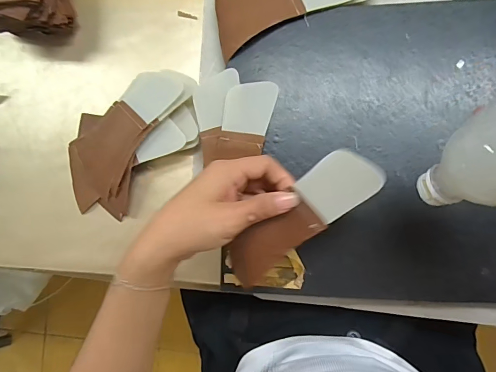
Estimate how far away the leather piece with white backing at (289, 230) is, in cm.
30.7
